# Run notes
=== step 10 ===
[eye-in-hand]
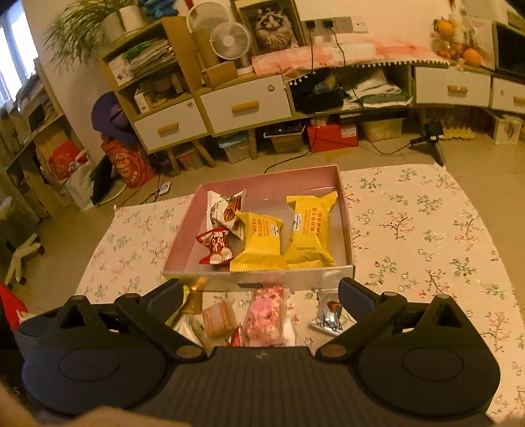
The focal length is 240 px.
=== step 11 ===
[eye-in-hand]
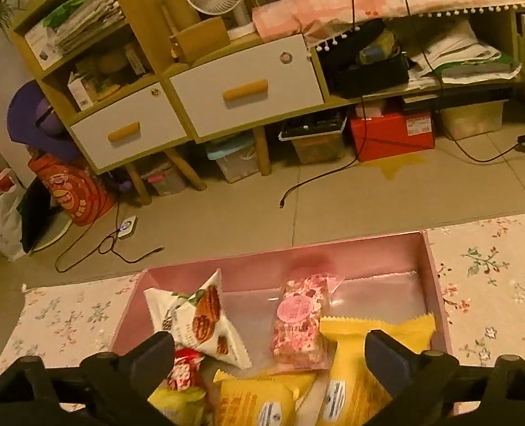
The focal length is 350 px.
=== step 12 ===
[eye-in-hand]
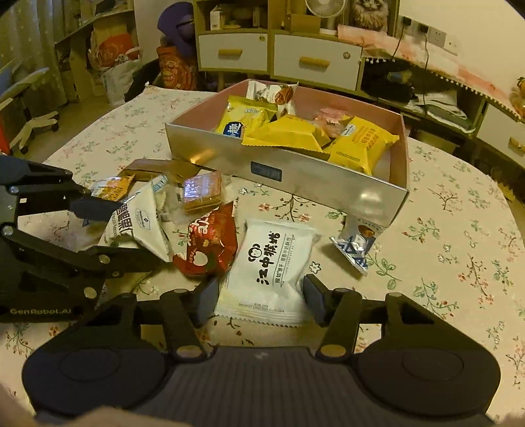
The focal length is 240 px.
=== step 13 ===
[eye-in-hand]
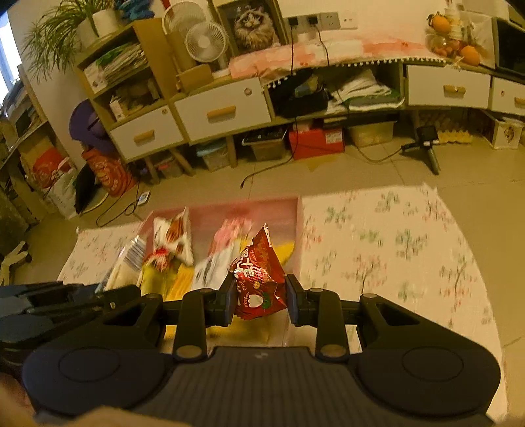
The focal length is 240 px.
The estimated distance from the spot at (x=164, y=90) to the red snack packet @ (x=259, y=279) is 98.7 centimeters.
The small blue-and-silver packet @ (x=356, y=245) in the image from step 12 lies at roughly 16.9 centimeters from the camera.
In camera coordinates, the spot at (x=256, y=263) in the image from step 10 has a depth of 28.0 centimeters.
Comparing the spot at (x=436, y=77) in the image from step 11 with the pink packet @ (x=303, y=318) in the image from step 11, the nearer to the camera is the pink packet @ (x=303, y=318) in the image from step 11.
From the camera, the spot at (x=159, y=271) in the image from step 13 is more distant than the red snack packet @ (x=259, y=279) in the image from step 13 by 15.2 centimeters.
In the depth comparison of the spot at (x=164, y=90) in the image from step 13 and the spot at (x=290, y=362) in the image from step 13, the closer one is the spot at (x=290, y=362) in the image from step 13.
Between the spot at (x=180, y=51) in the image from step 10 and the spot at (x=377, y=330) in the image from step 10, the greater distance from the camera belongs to the spot at (x=180, y=51) in the image from step 10.
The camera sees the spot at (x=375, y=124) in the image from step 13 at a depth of 88.9 centimeters.
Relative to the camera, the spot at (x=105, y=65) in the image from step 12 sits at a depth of 110.7 centimeters.
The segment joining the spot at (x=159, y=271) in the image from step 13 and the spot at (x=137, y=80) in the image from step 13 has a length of 107.7 centimeters.
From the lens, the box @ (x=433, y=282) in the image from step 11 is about 20.5 centimeters away.
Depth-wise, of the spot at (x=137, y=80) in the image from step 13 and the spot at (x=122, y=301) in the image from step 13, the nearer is the spot at (x=122, y=301) in the image from step 13.
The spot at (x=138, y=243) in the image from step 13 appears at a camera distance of 20.7 centimeters.
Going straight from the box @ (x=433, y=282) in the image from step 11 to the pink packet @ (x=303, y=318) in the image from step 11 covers 9.1 centimeters.
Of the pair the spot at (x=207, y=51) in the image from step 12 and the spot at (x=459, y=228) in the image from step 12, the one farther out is the spot at (x=207, y=51) in the image from step 12.
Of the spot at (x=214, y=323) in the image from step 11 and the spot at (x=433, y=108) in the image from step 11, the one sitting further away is the spot at (x=433, y=108) in the image from step 11.
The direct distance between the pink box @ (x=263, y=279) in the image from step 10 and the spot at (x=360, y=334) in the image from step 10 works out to 22.3 centimeters.
